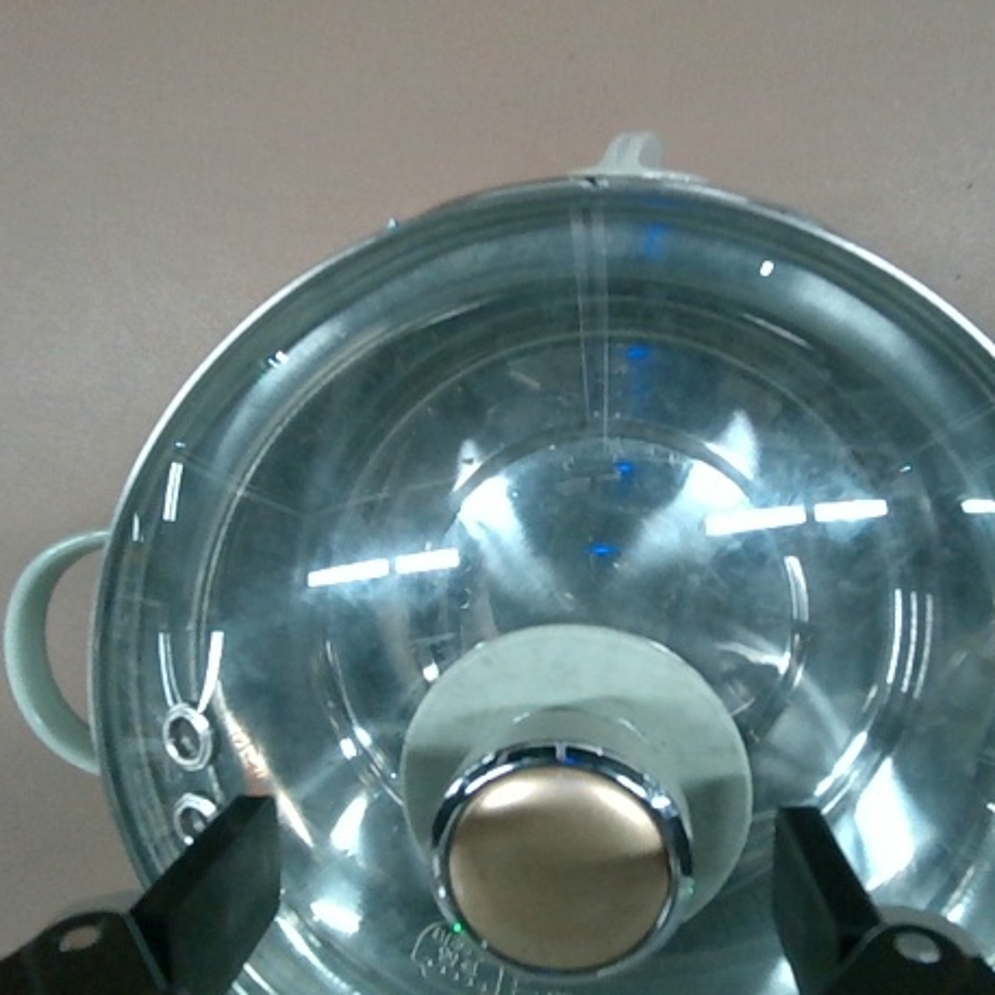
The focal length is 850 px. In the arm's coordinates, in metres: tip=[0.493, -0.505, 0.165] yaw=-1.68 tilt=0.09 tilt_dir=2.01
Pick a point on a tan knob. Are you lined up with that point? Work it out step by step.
Tan knob: pixel (561, 874)
Where the gripper would land: (527, 849)
Error right in the picture ≈ 0.009 m
Error up in the picture ≈ 0.010 m (as if seen from straight overhead; perspective puts the point's pixel below the landing spot)
Picture right, in the arm's axes = (cos(yaw), sin(yaw)) = (cos(-1.68), sin(-1.68)) = (-0.109, -0.994)
Picture up, in the arm's axes = (-sin(yaw), cos(yaw)) = (0.994, -0.109)
Move = error right × picture right + error up × picture up = 0.009 × (-0.109, -0.994) + 0.010 × (0.994, -0.109) = (0.009, -0.010) m
Target = tip + move = (0.493, -0.505) + (0.009, -0.010) = (0.502, -0.515) m
Distance to move = √(0.009² + (-0.010)²) = 0.013 m
Lined up (within 0.02 m)? 0.013 < 0.02, so yes
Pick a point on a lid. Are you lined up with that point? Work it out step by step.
Lid: pixel (648, 411)
Where the gripper would land: (527, 849)
Error right in the picture ≈ 0.023 m
Error up in the picture ≈ 0.084 m
Picture right, in the arm's axes = (cos(yaw), sin(yaw)) = (cos(-1.68), sin(-1.68)) = (-0.109, -0.994)
Picture up, in the arm's axes = (-sin(yaw), cos(yaw)) = (0.994, -0.109)
Move = error right × picture right + error up × picture up = 0.023 × (-0.109, -0.994) + 0.084 × (0.994, -0.109) = (0.081, -0.032) m
Target = tip + move = (0.493, -0.505) + (0.081, -0.032) = (0.574, -0.537) m
Distance to move = √(0.081² + (-0.032)²) = 0.087 m
Lined up (within 0.02 m)? 0.087 ≥ 0.02, so no
